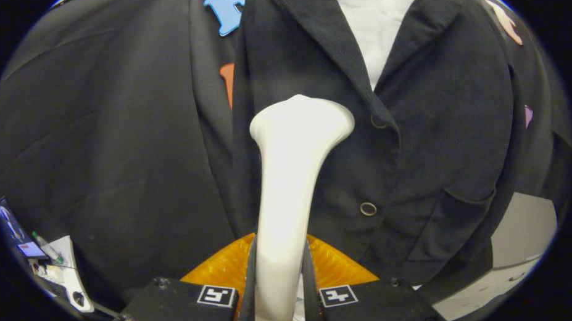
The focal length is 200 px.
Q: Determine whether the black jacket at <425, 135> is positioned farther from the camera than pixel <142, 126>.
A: No
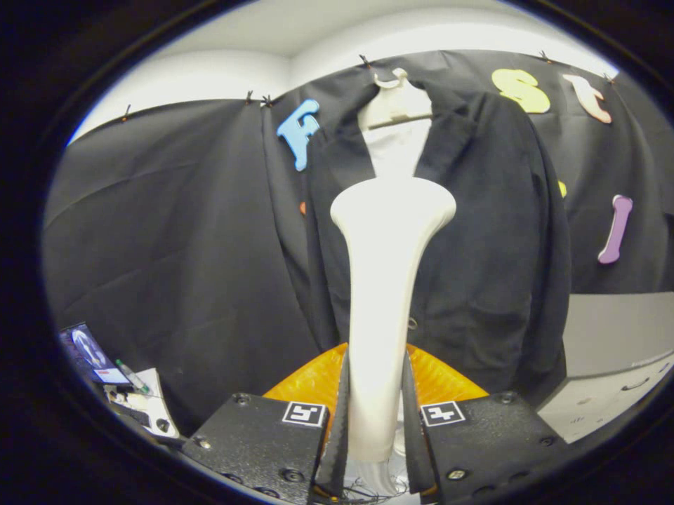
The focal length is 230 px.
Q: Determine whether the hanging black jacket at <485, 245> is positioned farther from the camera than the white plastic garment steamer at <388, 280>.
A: Yes
